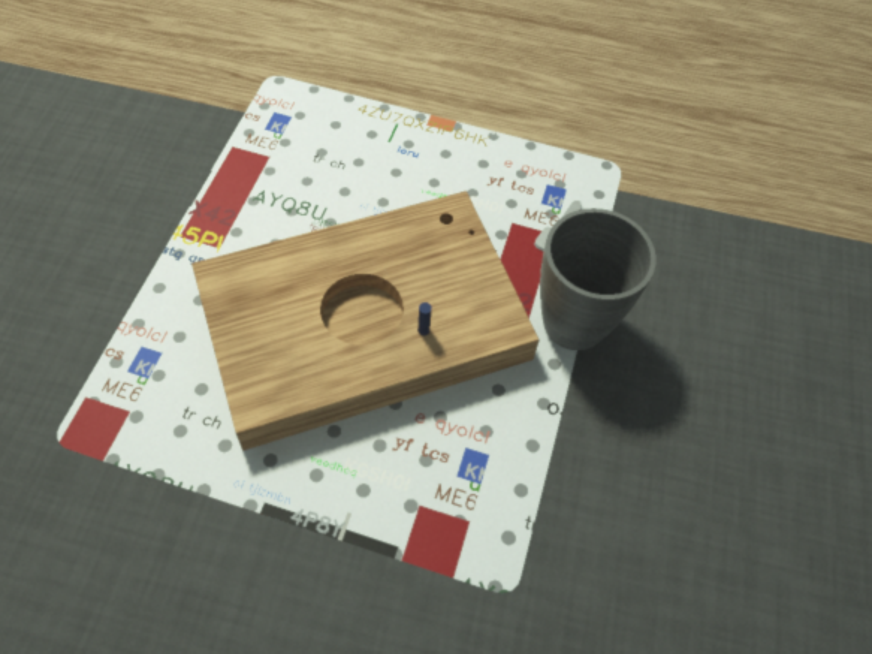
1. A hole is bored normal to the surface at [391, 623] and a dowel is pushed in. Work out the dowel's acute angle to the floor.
90 deg.
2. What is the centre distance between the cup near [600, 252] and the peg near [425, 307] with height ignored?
3.9 inches.
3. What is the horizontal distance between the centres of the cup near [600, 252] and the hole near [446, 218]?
4.1 inches.
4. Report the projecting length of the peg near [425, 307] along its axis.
1.0 inches.
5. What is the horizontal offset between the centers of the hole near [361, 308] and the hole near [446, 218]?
3.4 inches.
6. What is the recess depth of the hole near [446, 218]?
0.4 inches.
